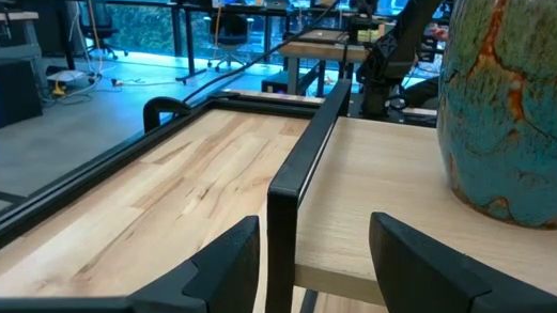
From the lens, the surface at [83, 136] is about 3.050 metres away.
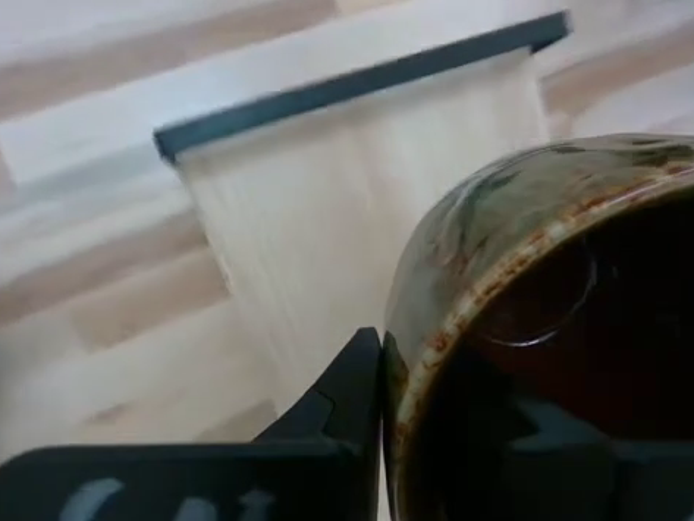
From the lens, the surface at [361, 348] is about 0.092 metres away.
